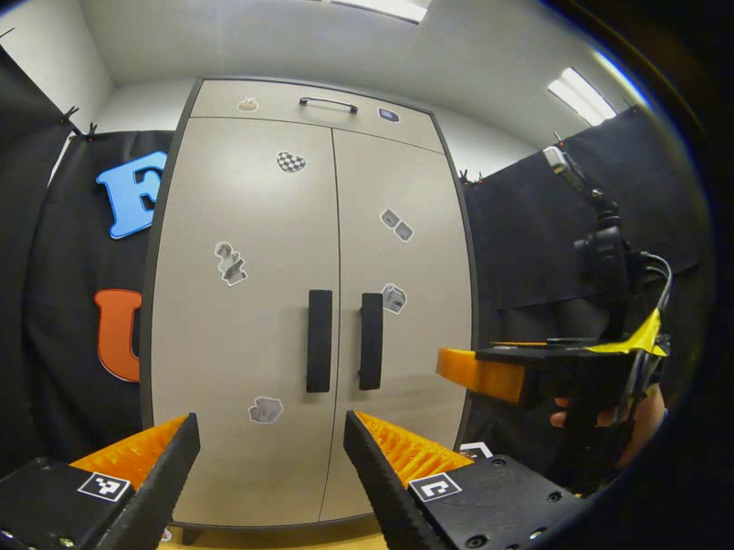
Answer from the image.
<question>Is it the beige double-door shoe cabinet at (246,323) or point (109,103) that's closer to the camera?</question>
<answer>The beige double-door shoe cabinet at (246,323) is the nearer one.</answer>
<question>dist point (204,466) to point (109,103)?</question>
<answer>It's about 86.3 inches.</answer>
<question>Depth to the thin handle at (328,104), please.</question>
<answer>That's 18.5 inches.</answer>
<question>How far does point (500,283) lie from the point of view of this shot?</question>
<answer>Somewhere near 46.8 inches.</answer>
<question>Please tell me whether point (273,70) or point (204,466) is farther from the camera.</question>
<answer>Point (273,70) is the more distant one.</answer>
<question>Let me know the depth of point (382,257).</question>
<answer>Depth: 16.3 inches.</answer>
